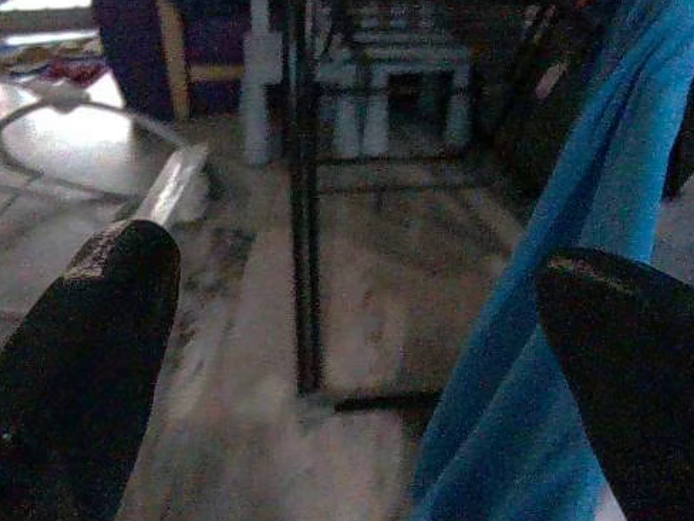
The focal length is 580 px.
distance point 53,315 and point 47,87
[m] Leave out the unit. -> 1.30
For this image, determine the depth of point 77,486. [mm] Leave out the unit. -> 66
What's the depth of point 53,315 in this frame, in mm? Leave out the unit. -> 69
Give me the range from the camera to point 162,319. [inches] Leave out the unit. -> 4
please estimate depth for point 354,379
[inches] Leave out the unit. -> 40
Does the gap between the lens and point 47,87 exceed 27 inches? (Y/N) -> Y
